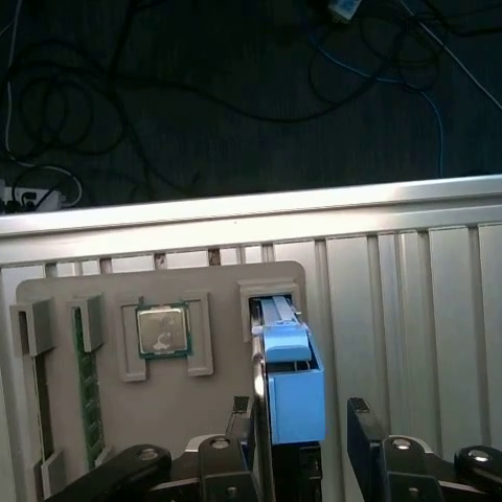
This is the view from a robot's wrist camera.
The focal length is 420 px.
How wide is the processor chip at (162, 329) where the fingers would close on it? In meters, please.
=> 0.035m
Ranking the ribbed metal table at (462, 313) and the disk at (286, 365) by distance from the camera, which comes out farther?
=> the ribbed metal table
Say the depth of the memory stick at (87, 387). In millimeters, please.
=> 279mm
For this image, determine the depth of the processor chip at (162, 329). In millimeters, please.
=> 288mm
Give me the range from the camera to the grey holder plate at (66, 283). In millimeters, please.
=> 295mm
